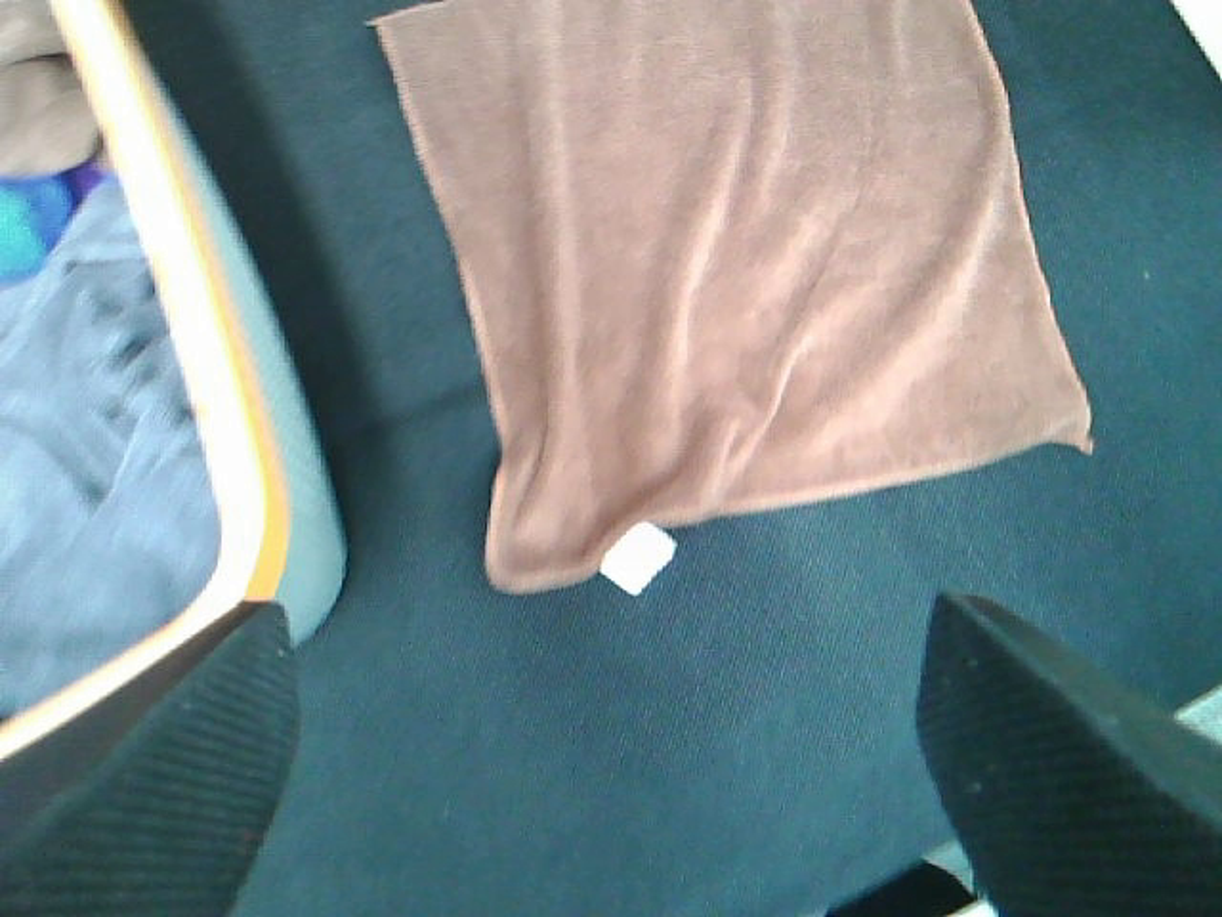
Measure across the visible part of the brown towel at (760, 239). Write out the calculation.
True size ≈ 30.4 cm
Edges: (467, 300), (1018, 187)
Apparent size = √((1018 - 467)² + (300 - 187)²) = 562 px
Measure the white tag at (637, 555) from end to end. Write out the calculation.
True size ≈ 3.4 cm
Edges: (614, 582), (661, 529)
Apparent size = √((661 - 614)² + (582 - 529)²) = 71 px
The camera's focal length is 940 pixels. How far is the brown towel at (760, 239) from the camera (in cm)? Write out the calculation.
Depth = focal length · true size / apparent size = 940 · 30.4 / 562 = 50.8 cm
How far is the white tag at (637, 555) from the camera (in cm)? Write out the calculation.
Depth = focal length · true size / apparent size = 940 · 3.4 / 71 = 45.0 cm
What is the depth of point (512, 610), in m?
0.450
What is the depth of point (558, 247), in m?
0.489
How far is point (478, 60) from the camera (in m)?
0.516
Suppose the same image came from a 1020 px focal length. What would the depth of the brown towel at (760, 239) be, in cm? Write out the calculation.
Depth = focal length · true size / apparent size = 1020 · 30.4 / 562 = 55.2 cm
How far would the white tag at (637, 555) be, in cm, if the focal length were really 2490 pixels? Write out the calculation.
Depth = focal length · true size / apparent size = 2490 · 3.4 / 71 = 119.2 cm
